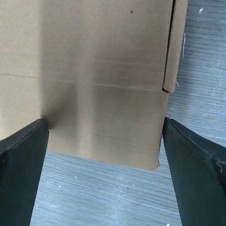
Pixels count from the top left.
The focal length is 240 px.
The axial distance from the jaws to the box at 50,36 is 2.3 centimeters.
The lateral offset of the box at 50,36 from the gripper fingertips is 2.8 centimeters left.
